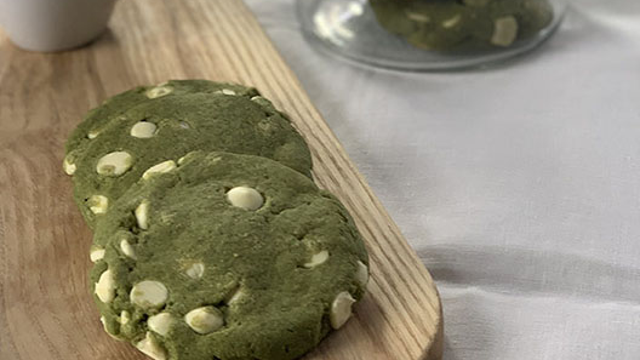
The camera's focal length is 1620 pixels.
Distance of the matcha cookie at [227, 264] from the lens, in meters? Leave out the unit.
0.529

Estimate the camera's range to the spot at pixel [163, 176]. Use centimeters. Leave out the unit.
55.8

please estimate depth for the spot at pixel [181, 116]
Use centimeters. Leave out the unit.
59.4

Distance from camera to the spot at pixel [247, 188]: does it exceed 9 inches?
yes

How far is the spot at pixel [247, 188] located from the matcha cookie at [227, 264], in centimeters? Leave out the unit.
3.3

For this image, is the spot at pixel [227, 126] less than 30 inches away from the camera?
yes

